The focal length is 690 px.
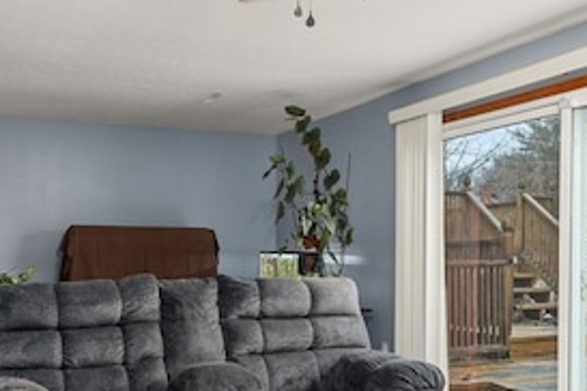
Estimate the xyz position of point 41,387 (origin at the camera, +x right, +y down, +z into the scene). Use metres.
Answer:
(-1.01, 0.77, 2.65)

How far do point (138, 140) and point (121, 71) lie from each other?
224 centimetres

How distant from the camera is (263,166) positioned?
24.3 ft

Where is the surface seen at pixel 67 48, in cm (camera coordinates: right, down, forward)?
(-138, -89, 418)

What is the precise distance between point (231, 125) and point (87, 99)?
5.41ft

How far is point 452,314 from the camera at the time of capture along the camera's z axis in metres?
4.75

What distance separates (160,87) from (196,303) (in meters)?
2.35

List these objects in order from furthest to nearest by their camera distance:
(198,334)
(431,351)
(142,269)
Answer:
(142,269) > (431,351) > (198,334)

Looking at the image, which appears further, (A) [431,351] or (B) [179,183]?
(B) [179,183]

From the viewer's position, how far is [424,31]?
3.90 m

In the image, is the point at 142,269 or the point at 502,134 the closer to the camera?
the point at 502,134

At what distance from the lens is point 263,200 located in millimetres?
7421

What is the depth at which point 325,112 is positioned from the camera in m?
6.18

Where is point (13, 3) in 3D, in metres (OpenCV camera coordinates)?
(-1.38, -0.94, 3.38)

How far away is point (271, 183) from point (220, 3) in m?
4.05

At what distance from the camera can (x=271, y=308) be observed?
3574 mm

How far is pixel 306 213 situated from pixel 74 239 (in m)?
2.24

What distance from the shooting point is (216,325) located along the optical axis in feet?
11.1

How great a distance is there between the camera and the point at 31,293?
9.86 ft

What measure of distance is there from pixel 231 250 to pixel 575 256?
4110 mm

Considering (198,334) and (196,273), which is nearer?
(198,334)

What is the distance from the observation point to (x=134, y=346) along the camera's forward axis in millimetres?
3138

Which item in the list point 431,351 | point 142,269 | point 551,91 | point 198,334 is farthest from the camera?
point 142,269
